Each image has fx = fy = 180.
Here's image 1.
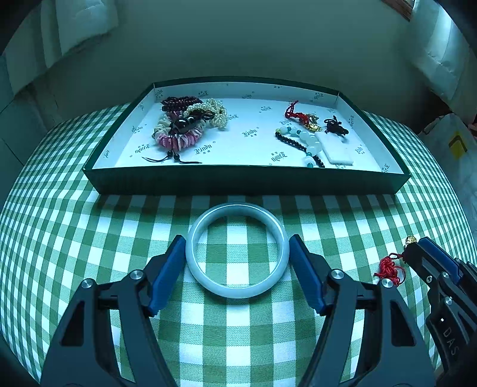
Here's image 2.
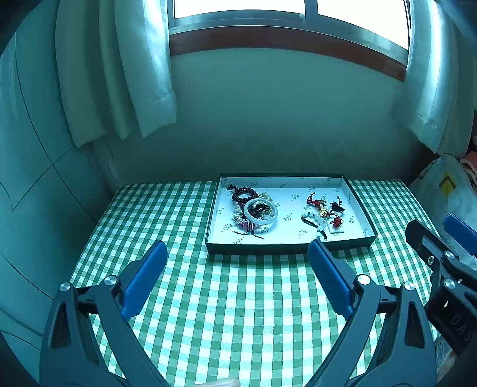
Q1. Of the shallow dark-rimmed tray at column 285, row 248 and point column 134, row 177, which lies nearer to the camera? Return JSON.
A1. {"answer": "shallow dark-rimmed tray at column 285, row 248"}

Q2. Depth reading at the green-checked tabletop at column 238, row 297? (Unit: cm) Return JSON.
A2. {"answer_cm": 25.2}

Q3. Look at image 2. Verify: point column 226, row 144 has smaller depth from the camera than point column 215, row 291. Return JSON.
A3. {"answer": false}

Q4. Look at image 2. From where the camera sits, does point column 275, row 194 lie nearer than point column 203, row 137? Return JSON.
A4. {"answer": true}

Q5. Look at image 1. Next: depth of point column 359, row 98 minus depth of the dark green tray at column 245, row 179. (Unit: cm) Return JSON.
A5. {"answer_cm": 28.7}

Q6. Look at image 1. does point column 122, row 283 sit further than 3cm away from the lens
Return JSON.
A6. {"answer": true}

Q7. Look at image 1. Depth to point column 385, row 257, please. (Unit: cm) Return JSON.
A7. {"answer_cm": 11.6}

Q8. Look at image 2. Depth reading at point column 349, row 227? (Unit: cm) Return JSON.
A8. {"answer_cm": 34.0}

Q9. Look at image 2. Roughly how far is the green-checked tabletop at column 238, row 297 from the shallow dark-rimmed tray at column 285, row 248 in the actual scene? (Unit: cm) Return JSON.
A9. {"answer_cm": 11.3}

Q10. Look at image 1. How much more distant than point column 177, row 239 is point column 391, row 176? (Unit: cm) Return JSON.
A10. {"answer_cm": 2.5}

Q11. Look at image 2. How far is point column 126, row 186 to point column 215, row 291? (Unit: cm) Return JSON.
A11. {"answer_cm": 43.1}

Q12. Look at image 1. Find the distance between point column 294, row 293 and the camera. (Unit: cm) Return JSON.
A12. {"answer_cm": 10.5}

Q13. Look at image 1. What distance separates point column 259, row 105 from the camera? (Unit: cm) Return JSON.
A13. {"answer_cm": 25.6}

